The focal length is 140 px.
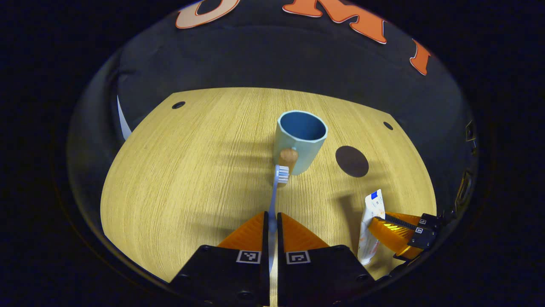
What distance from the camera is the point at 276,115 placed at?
37.3 centimetres

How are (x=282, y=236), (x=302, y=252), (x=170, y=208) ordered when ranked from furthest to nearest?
(x=170, y=208), (x=282, y=236), (x=302, y=252)

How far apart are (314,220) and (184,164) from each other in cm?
28.7

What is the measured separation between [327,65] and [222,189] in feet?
1.805

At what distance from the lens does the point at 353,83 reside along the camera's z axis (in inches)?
16.16

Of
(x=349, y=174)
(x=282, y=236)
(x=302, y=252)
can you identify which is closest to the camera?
(x=302, y=252)

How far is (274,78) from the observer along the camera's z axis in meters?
0.439

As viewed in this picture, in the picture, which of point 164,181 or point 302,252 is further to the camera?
point 164,181

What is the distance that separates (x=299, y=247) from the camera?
0.079m

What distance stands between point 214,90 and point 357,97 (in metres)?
0.616

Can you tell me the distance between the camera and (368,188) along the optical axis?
0.244 m

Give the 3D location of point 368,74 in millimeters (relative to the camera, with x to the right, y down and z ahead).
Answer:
(397, -382, 346)

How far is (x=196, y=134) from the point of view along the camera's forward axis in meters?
0.309

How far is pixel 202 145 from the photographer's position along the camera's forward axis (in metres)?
0.290

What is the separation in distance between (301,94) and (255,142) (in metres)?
0.335

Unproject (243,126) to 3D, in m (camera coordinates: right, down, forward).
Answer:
(-0.072, -0.089, 0.337)

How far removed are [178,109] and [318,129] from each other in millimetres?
475

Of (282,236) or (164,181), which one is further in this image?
(164,181)

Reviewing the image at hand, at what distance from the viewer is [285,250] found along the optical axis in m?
0.076

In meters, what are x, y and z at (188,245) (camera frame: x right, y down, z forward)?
(-0.138, 0.167, 0.148)

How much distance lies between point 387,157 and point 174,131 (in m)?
0.638

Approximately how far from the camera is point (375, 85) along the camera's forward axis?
1.212ft

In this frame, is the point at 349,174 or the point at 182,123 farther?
the point at 182,123
